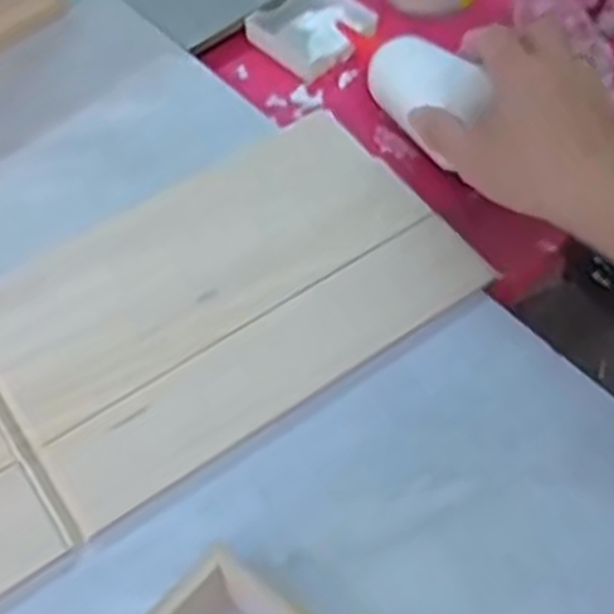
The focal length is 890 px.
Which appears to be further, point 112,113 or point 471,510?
point 112,113

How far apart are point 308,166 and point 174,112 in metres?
0.102

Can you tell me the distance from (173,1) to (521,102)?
342 millimetres

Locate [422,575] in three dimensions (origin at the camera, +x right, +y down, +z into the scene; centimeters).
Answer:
(5.6, 13.0, 43.3)

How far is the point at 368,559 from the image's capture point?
0.435m

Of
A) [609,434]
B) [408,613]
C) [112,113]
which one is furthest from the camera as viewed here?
[112,113]

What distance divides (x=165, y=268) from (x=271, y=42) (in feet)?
0.707

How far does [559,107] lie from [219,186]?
221 millimetres

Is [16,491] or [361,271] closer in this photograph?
[16,491]

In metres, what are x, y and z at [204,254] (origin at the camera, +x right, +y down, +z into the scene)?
(-0.064, -0.032, 0.548)

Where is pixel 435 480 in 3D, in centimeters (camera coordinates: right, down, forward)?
(6.6, 8.8, 45.5)

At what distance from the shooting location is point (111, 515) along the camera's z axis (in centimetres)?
45.1

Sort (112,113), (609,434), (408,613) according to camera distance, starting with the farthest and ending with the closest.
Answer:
(112,113), (609,434), (408,613)

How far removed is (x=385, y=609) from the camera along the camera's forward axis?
0.425m

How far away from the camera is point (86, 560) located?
0.439 meters

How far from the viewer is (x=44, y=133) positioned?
0.597 meters

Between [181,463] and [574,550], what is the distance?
0.202m

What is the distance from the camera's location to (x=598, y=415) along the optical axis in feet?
1.566

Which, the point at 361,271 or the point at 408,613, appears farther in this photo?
the point at 361,271

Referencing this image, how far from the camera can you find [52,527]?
1.461 ft

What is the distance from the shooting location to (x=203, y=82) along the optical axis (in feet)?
2.012

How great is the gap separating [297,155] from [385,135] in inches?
2.95

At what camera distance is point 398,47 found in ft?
1.988
